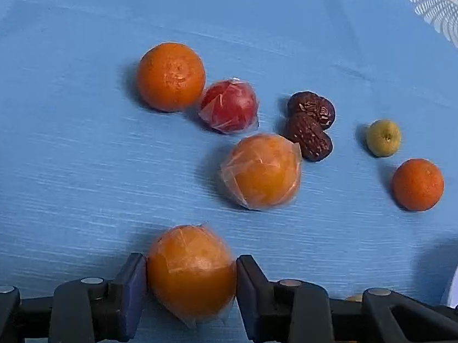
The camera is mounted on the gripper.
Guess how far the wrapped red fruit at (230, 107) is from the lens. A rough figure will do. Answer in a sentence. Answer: The depth of the wrapped red fruit at (230, 107) is 0.22 metres.
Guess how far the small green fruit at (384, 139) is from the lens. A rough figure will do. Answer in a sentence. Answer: The depth of the small green fruit at (384, 139) is 0.26 metres.
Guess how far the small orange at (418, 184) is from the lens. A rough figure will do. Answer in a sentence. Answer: The depth of the small orange at (418, 184) is 0.24 metres.
